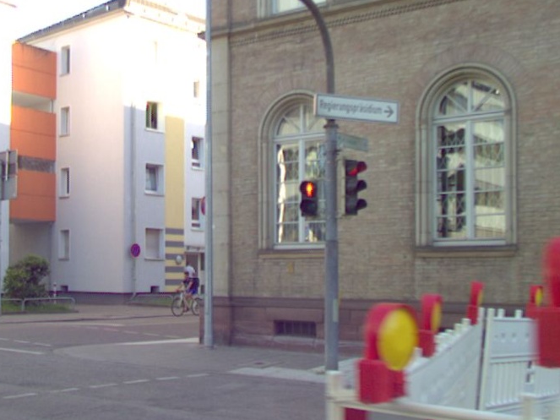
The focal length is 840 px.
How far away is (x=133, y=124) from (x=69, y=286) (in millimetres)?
7622

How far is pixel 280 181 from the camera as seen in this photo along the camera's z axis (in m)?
16.3

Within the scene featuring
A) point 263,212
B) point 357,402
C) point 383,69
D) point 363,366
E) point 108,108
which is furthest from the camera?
point 108,108

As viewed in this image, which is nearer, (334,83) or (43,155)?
(334,83)

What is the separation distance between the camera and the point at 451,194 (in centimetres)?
1449

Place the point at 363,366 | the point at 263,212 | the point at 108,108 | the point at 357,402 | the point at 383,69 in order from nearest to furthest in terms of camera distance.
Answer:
the point at 357,402
the point at 363,366
the point at 383,69
the point at 263,212
the point at 108,108

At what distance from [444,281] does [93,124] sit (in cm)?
2516

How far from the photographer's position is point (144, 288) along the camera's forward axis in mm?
35794

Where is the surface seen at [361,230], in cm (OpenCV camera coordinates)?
(133, 34, 1499)

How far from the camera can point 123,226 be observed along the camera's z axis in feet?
115

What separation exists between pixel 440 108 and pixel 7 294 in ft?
62.0

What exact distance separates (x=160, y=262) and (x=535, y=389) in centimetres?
2657

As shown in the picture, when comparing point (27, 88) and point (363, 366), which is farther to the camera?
point (27, 88)

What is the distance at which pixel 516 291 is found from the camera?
13651 mm

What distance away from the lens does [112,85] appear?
117 ft

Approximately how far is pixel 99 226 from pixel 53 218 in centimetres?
302

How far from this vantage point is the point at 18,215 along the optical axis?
35567 millimetres

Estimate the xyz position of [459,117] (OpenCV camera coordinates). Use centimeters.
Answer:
(344, -174, 1777)

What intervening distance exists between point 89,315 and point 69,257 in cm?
697

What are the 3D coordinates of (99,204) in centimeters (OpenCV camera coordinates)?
(-783, -24, 3591)

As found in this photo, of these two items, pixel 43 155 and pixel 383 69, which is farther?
pixel 43 155

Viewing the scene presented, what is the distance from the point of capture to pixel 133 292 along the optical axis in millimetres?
35129

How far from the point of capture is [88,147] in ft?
120
